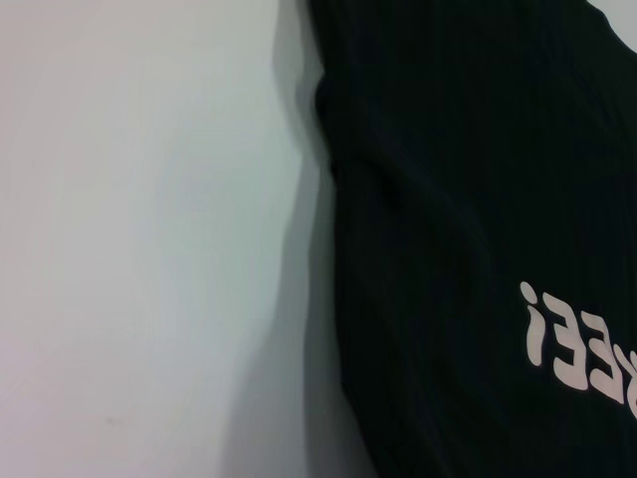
Depth of the point at x=443, y=73 from the viewer (cm)? Leave out the unit. -> 36.3
Let me know the depth of the point at x=280, y=414. Give it in cm. Leave out the unit. -> 20.0
As seen in the photo, which lies farther from the camera: the point at x=26, y=34 or the point at x=529, y=54? -> point at x=529, y=54
Of the point at x=337, y=416 and the point at x=184, y=348, which sits deeper in the scene? -> point at x=337, y=416
